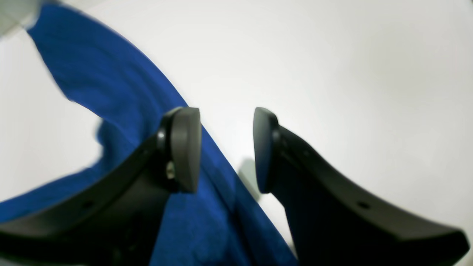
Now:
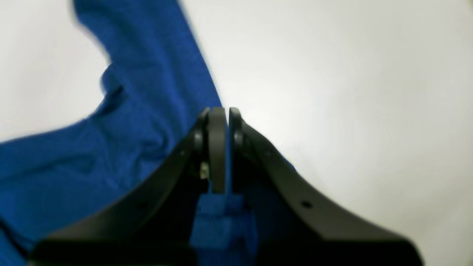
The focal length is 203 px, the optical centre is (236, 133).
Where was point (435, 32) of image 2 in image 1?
[417, 115]
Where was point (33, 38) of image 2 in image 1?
[31, 156]
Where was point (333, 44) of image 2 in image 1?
[319, 138]
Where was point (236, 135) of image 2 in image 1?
on the gripper
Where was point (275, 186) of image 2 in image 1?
on the gripper
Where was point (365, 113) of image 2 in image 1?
hidden
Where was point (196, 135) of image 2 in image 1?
on the gripper
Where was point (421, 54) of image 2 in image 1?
[410, 139]
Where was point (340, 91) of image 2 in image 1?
hidden
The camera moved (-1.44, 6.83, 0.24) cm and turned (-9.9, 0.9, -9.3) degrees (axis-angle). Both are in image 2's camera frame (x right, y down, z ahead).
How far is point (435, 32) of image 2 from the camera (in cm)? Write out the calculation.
In image 1: (417, 115)
Lens distortion: small
Corrected for the turn = (417, 115) rotated by (9.9, -0.9, 9.3) degrees = (418, 109)
Parallax in y = 109 - 32 = 77 px
Pixels from centre = 109 - 133 = -24 px
Depth = (focal length · move down - pixels from centre · move ahead) / parallax = (203 · 6.83 - (-24) · 0.24) / 77 = (1386.49 - (-5.76)) / 77 = 1392.25 / 77 = 18.1 cm
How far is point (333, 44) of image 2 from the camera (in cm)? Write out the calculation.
In image 1: (319, 138)
Lens distortion: small
Corrected for the turn = (319, 138) rotated by (9.9, -0.9, 9.3) degrees = (317, 116)
Parallax in y = 116 - 44 = 72 px
Pixels from centre = 116 - 133 = -17 px
Depth = (focal length · move down - pixels from centre · move ahead) / parallax = (203 · 6.83 - (-17) · 0.24) / 72 = (1386.49 - (-4.08)) / 72 = 1390.57 / 72 = 19.3 cm
